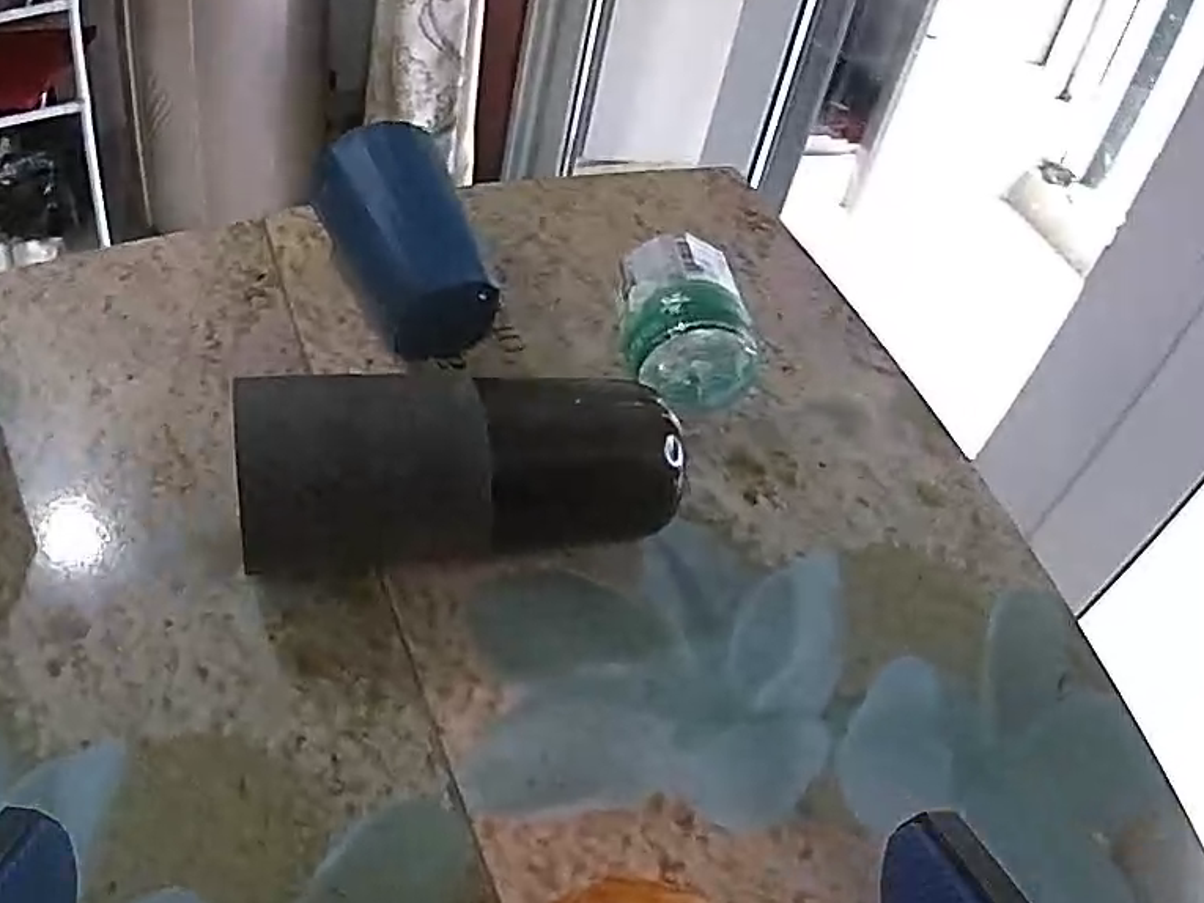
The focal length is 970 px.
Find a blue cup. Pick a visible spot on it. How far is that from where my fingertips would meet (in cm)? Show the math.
Where the fingertips would meet: at (493, 794), depth ≈ 13.1 cm
Blue cup: at (395, 217), depth ≈ 45.3 cm
Forward = object depth - fingertip depth = 45.3 - 13.1 = 32.2 cm
Right of the fingertips ≈ -4.8 cm
Down from the fingertips ≈ -19.4 cm
Straight-line distance = √(forward² + right² + down²) = √(32.2² + (-4.8)² + (-19.4)²) = 37.9 cm
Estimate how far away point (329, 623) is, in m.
0.386
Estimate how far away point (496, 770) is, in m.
0.357
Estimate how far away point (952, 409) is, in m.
1.704
